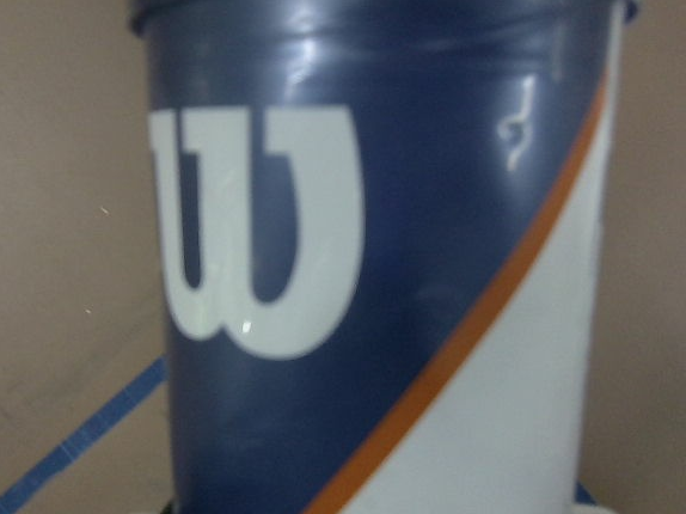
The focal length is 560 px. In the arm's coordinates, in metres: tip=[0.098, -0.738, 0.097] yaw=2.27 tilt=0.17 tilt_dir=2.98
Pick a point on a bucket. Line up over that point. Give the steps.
Bucket: at (379, 151)
Going straight down, the gripper lands at: (307, 393)
Gap right in the image ≈ -0.011 m, ignoring height (the point only appears right of the landing spot because of the viewpoint)
Gap up in the image ≈ 0.073 m
Image right, in the arm's axes = (cos(yaw), sin(yaw)) = (cos(2.27), sin(2.27)) = (-0.644, 0.765)
Image up, in the arm's axes = (-sin(yaw), cos(yaw)) = (-0.765, -0.644)
Move = gap right * image right + gap up * image up = -0.011 * (-0.644, 0.765) + 0.073 * (-0.765, -0.644) = (-0.049, -0.055) m
New position = tip + move = (0.098, -0.738) + (-0.049, -0.055) = (0.049, -0.793) m
Distance to move = sqrt((-0.049)^2 + (-0.055)^2) = 0.074 m
Already lined up (within 0.02 m)? 0.074 >= 0.02, so no
